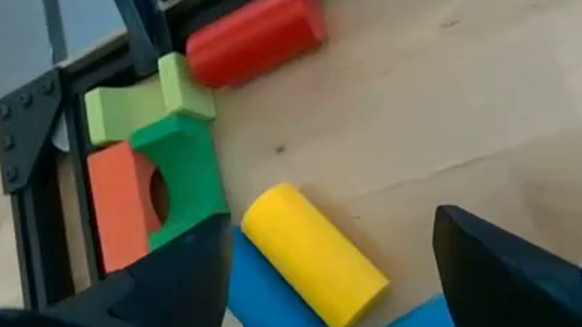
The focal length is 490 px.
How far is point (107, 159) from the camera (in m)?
0.251
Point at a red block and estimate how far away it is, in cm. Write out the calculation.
Position in the image: (275, 29)
Edge pixels: (192, 71), (319, 6)
Size in pixels = √((319 - 192)² + (71 - 6)²) = 143 px
True size ≈ 6.8 cm
Depth = focal length · true size / size in pixels = 490 · 6.8 / 143 = 23.3 cm
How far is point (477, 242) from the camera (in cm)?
8.4
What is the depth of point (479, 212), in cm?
19.7
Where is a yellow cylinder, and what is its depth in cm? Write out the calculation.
Position in the image: (308, 249)
Edge pixels: (256, 201), (365, 310)
Size in pixels = √((365 - 256)² + (310 - 201)²) = 154 px
True size ≈ 6.3 cm
Depth = focal length · true size / size in pixels = 490 · 6.3 / 154 = 20.0 cm
